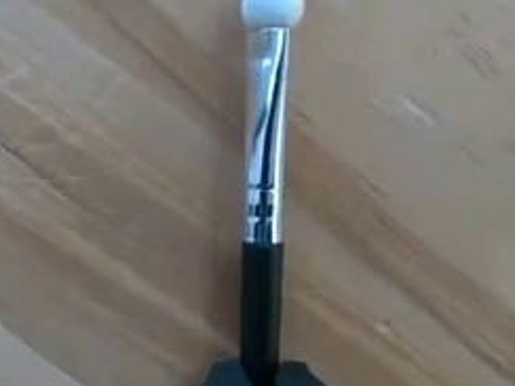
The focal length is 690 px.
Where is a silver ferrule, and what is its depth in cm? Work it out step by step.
Pixel: (269, 41)
Edge pixels: (263, 243), (268, 28)
Apparent span = √((268 − 263)² + (243 − 28)²) = 215 px
Physical span ≈ 2.8 cm
Depth = focal length × physical span / apparent span = 690 × 2.8 / 215 = 9.0 cm
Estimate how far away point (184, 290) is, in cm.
9.9
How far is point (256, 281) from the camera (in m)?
0.096
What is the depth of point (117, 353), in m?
0.102
